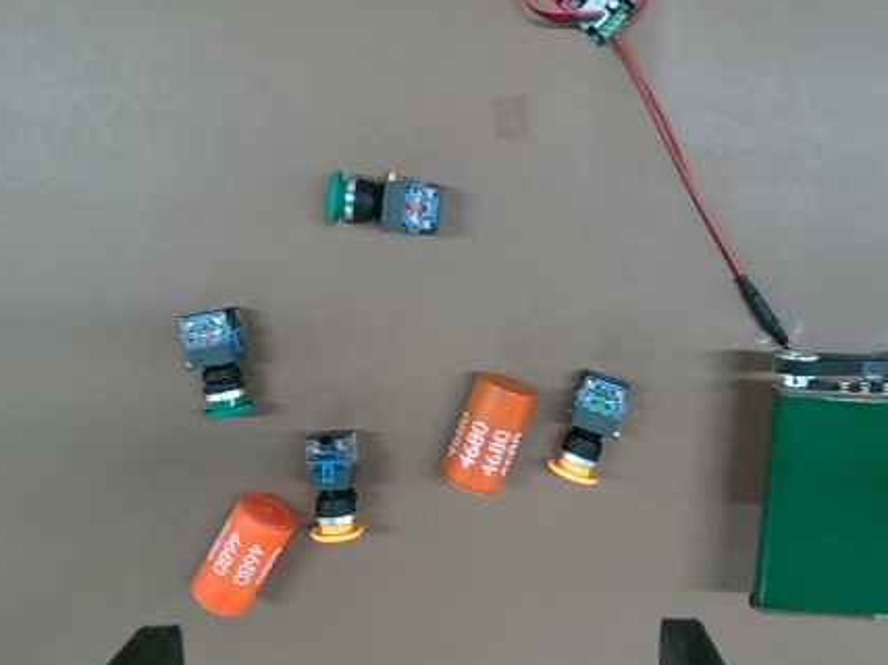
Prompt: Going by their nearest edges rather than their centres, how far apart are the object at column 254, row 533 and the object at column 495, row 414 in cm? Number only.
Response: 12.2

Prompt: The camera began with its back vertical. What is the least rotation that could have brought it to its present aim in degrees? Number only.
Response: 80

